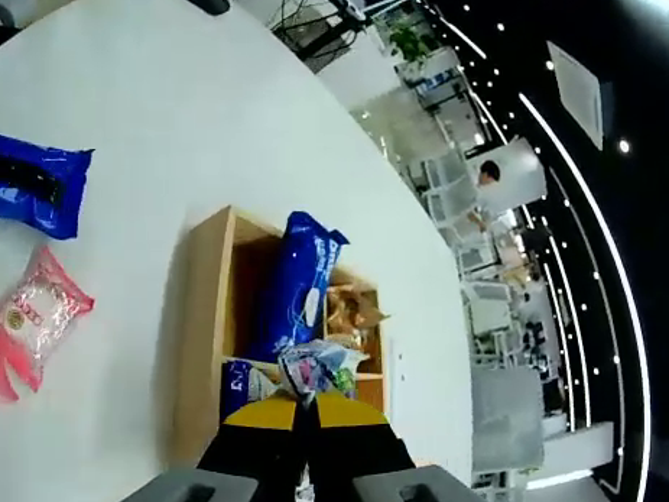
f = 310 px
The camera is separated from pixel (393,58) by 64 in.
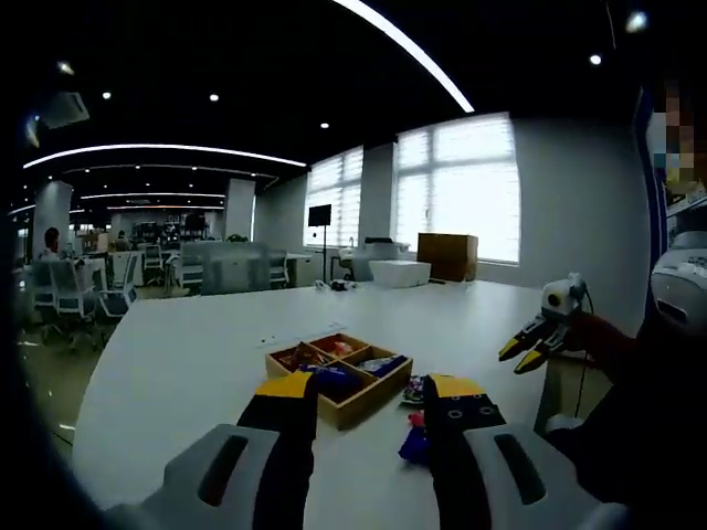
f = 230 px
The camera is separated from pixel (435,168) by 105 in.
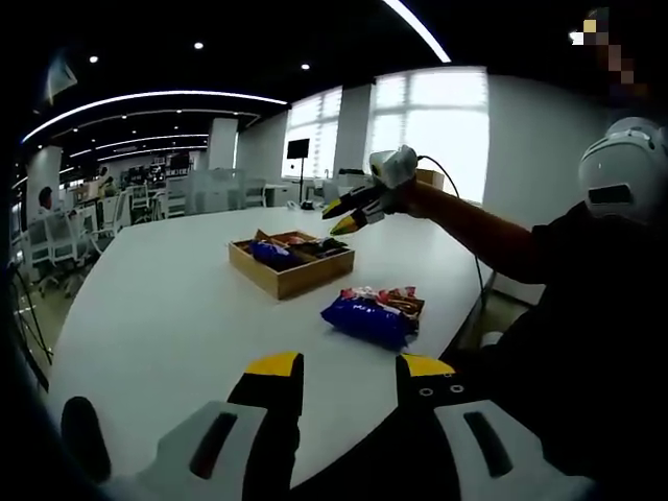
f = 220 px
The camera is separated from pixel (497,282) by 79 in.
